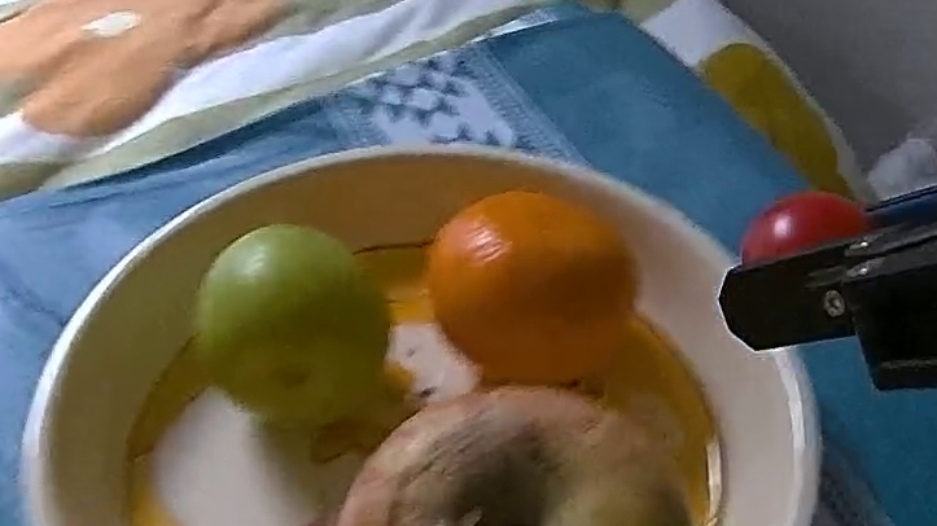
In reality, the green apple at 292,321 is 2.0 in wide.
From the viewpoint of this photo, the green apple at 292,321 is 9.6 in away.
